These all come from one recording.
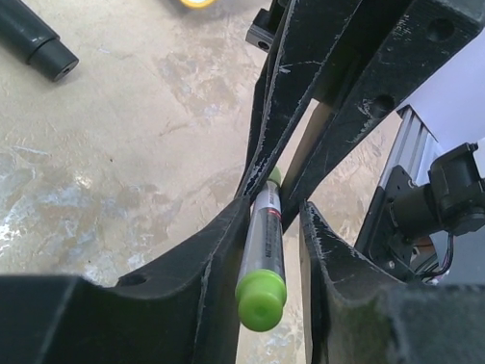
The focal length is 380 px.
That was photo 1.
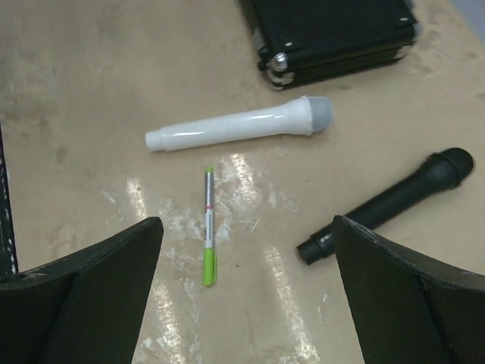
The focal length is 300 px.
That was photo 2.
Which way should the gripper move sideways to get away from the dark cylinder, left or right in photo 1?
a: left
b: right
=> b
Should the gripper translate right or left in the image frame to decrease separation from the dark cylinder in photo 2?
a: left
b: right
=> b
